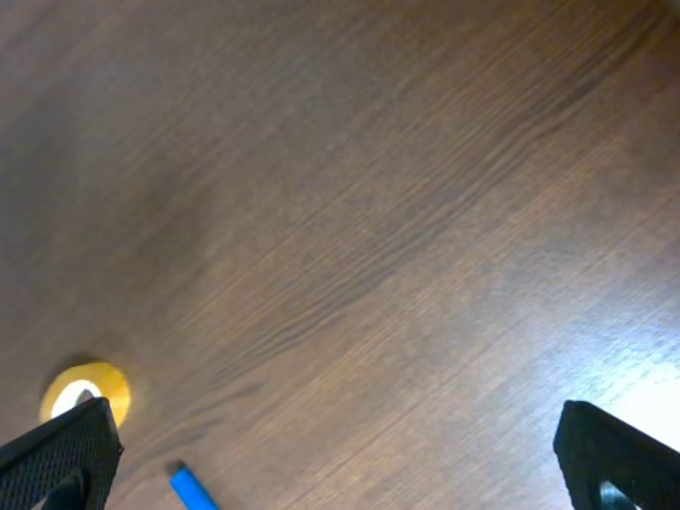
The yellow tape roll @ <94, 377> has a depth from the camera of 0.308 meters.
Measured against the claw, the yellow tape roll @ <94, 377> lies left.
